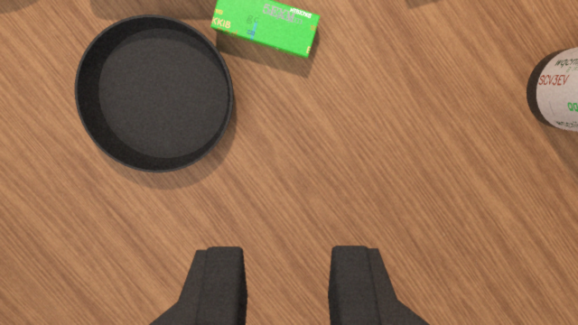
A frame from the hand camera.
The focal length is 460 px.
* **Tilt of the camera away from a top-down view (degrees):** 10 deg
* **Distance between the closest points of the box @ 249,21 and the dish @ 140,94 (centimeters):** 0.7 cm
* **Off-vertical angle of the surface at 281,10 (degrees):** 89 deg
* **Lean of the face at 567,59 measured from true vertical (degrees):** 0 deg
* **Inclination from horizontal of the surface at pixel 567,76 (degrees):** 90 deg
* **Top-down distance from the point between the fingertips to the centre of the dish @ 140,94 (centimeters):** 9.9 cm
